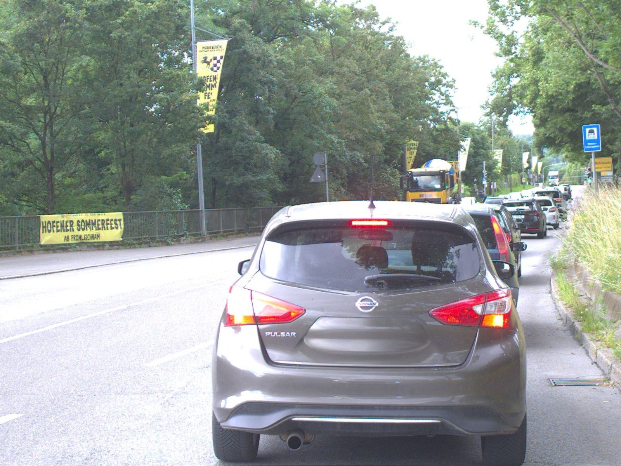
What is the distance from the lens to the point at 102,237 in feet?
140

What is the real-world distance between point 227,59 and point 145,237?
8887 millimetres

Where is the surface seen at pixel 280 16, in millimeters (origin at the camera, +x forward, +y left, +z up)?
(67357, 1542, 10918)

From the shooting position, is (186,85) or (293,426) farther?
(186,85)

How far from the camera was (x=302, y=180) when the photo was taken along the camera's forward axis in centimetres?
6960

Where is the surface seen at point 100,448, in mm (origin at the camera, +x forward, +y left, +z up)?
(8285, 1307, -1331)

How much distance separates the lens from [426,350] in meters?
6.91

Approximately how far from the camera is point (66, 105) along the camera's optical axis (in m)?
44.9

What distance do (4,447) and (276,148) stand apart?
47.4 metres

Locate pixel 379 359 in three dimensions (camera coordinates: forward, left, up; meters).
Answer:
(7.06, -0.37, -0.67)

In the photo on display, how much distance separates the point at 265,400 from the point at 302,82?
176 feet

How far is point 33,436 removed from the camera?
8579mm

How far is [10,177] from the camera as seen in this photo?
47.6 meters

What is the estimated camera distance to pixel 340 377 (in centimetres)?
697

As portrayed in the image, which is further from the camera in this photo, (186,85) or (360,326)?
(186,85)

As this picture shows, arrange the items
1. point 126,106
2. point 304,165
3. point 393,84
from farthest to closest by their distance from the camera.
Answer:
1. point 393,84
2. point 304,165
3. point 126,106

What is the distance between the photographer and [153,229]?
46686 millimetres

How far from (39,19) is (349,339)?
135 feet

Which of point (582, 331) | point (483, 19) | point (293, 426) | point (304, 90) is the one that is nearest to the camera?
point (293, 426)

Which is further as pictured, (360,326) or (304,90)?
(304,90)

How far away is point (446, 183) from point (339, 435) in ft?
224

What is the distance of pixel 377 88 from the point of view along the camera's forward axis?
72.0 m

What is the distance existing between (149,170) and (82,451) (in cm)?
3980
